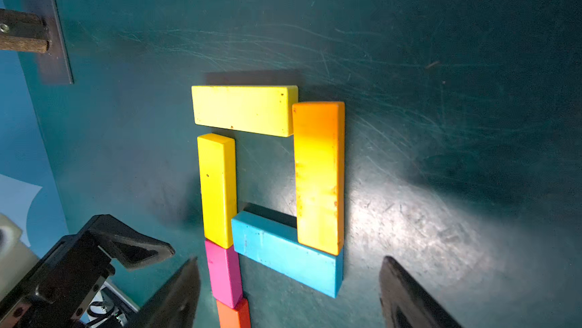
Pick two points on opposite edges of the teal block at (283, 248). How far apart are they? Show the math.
Real span ≈ 9.3 cm
Endpoints: (231, 225), (342, 276)
Span in pixels = √((342 - 231)² + (276 - 225)²) = 122 px
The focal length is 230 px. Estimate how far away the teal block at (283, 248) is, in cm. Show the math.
Depth = focal length × real span / span in pixels = 230 × 9.3 / 122 = 17.5 cm
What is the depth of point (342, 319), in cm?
16.6
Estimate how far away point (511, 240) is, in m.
0.105
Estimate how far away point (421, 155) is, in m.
0.117
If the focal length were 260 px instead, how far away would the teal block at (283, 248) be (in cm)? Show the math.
Depth = focal length × real span / span in pixels = 260 × 9.3 / 122 = 19.8 cm
